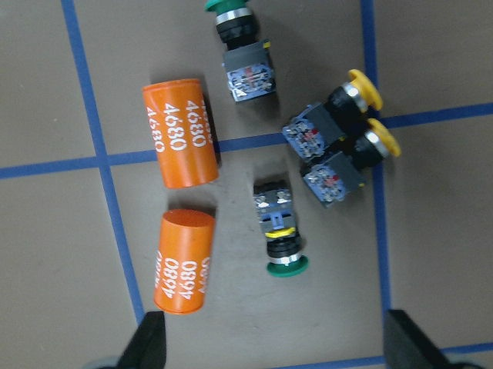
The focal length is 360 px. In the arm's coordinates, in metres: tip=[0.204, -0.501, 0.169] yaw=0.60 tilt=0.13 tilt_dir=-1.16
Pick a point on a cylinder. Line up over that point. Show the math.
Cylinder: at (175, 105)
Spot straight below the gripper: (267, 218)
Gap right in the picture ≈ -0.068 m
Gap up in the picture ≈ 0.092 m
Picture right, in the arm's axes = (cos(yaw), sin(yaw)) = (cos(0.60), sin(0.60)) = (0.825, 0.565)
Picture up, in the arm's axes = (-sin(yaw), cos(yaw)) = (-0.565, 0.825)
Move = gap right × picture right + gap up × picture up = -0.068 × (0.825, 0.565) + 0.092 × (-0.565, 0.825) = (-0.108, 0.037) m
Goal = tip + move = (0.204, -0.501) + (-0.108, 0.037) = (0.096, -0.464) m
Distance to move = √((-0.108)² + 0.037²) = 0.114 m
Already lined up (within 0.02 m)? 0.114 ≥ 0.02, so no
